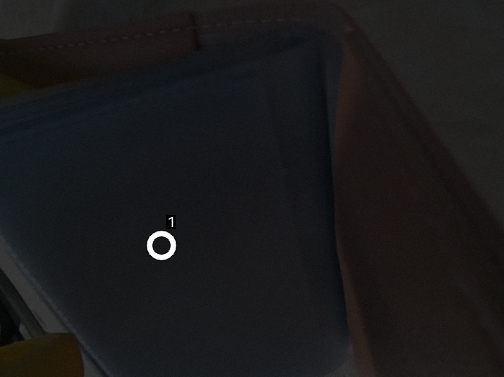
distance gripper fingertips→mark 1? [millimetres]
35 millimeters.
